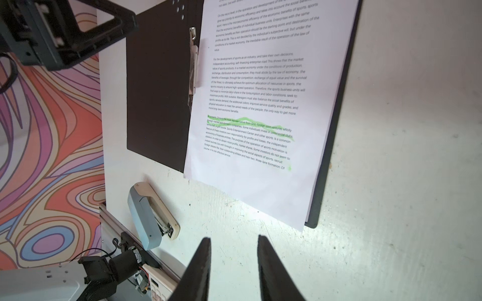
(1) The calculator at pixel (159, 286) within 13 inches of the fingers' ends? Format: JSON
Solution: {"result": false}
